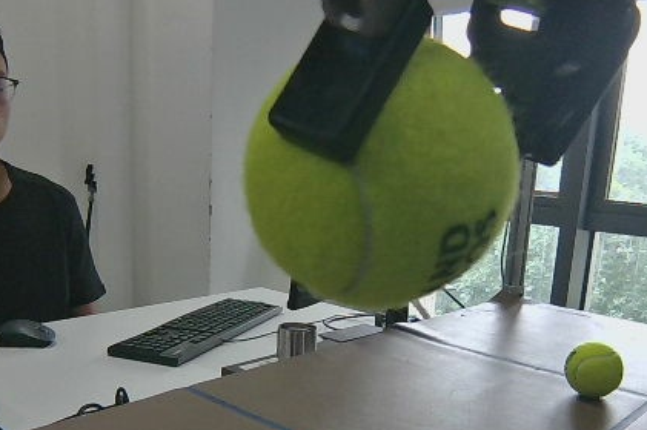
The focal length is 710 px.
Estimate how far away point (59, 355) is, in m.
1.231
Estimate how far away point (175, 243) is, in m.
2.565
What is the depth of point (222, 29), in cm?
234.7
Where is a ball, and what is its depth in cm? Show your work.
Pixel: (592, 367)
Edges: (593, 343), (593, 398)
Size in pixels = 398 − 343 = 55 px
Actual size ≈ 6.5 cm
Distance = focal length × actual size ÷ size in pixels = 710 × 6.5 ÷ 55 = 83.9 cm
